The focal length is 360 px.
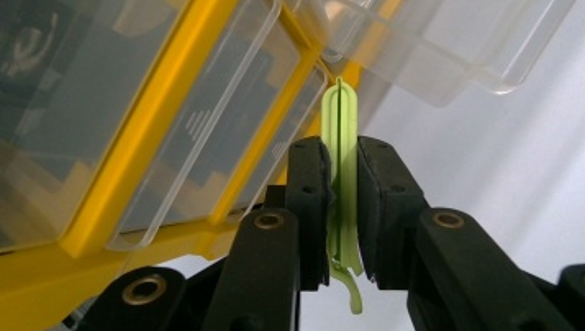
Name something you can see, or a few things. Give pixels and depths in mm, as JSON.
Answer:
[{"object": "green clip", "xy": [343, 174], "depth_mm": 107}]

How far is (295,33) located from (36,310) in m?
0.16

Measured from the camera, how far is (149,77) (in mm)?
122

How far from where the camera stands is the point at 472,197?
283 millimetres

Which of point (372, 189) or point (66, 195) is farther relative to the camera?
point (66, 195)

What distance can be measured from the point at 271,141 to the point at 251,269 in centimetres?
16.3

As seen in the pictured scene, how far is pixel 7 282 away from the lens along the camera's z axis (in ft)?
0.37

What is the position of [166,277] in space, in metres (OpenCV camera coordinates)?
(-0.022, 0.020, 0.064)

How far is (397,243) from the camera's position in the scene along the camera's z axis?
0.08 meters

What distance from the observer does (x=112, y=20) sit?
0.11 meters

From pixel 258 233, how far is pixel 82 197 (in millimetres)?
88

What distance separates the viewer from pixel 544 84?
272 millimetres

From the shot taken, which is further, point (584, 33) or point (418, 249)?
point (584, 33)

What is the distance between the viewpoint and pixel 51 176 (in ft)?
0.39

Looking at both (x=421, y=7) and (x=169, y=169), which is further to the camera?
(x=421, y=7)

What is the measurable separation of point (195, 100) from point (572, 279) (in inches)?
4.70

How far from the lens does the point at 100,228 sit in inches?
5.15

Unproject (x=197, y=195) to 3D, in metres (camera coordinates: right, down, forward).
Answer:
(-0.050, 0.016, 0.191)
